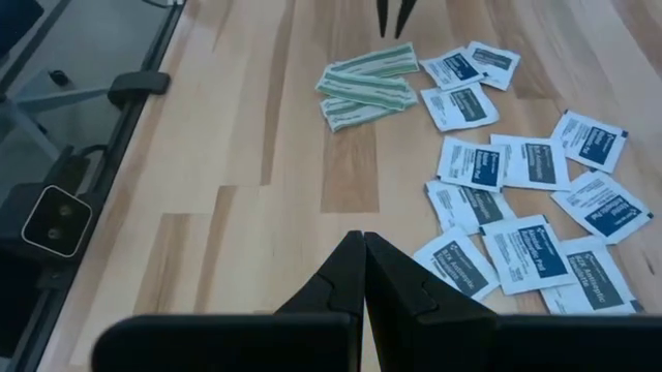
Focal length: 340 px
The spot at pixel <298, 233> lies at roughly 10 in from the camera.
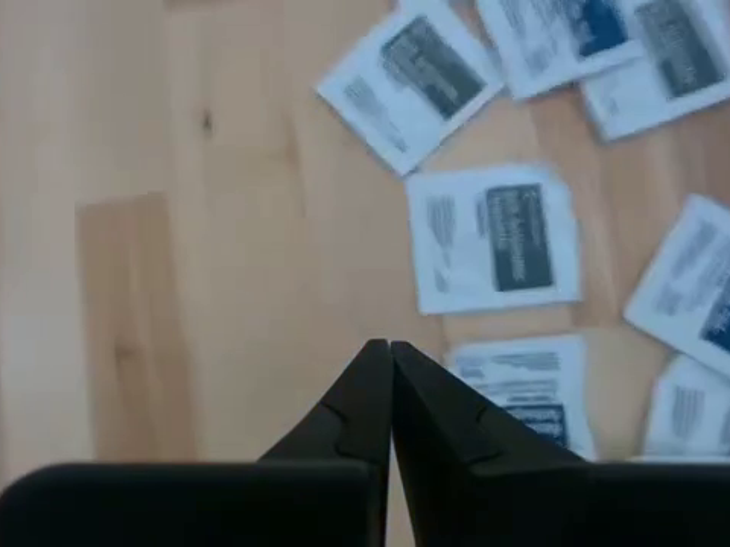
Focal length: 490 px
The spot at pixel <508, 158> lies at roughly 7 in from the camera.
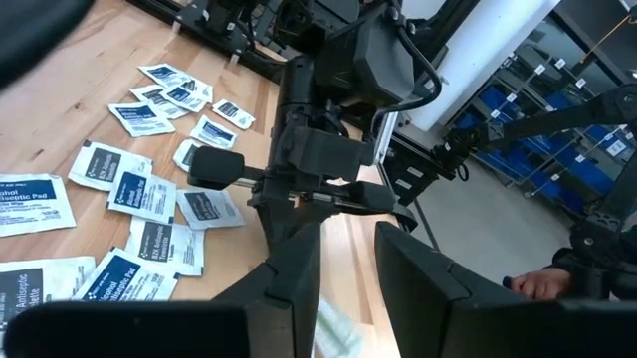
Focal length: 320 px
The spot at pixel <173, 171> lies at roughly 12 in from the camera.
